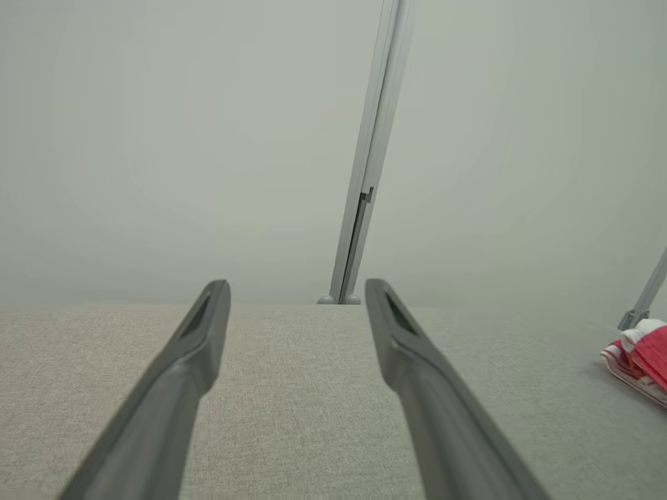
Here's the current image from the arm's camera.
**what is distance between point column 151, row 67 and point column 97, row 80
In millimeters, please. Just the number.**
86

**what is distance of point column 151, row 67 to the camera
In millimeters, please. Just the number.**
519

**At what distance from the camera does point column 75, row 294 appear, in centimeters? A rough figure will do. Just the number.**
61

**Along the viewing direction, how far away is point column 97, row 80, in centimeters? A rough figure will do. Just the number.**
50

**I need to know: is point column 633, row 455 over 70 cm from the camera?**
no

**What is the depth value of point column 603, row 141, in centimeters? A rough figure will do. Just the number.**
85

